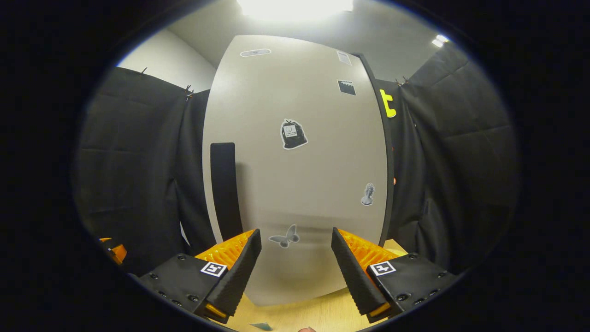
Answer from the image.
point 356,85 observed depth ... 27.0 centimetres
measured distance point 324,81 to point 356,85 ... 8.5 centimetres
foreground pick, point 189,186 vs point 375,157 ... Point 375,157
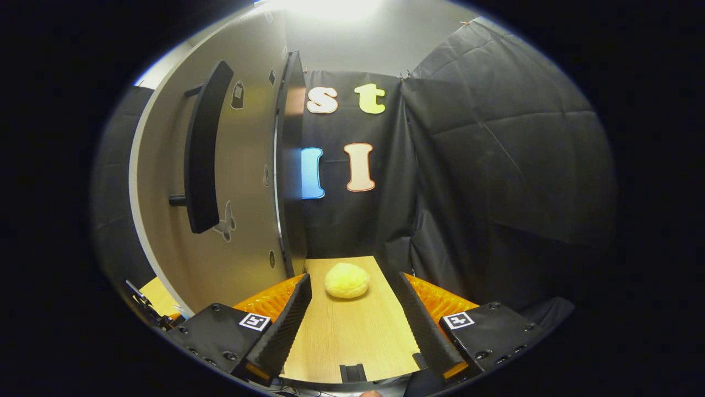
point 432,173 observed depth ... 80.2 centimetres
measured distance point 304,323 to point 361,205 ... 72.6 centimetres
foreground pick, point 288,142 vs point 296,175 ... Point 288,142
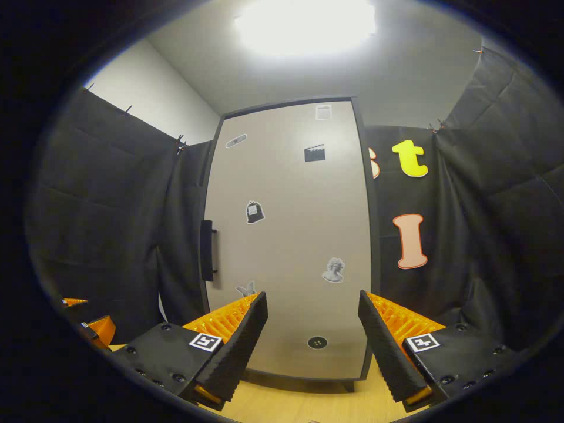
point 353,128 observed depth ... 34.2 centimetres
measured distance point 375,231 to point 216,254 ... 32.1 centimetres
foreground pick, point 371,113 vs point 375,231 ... Point 375,231
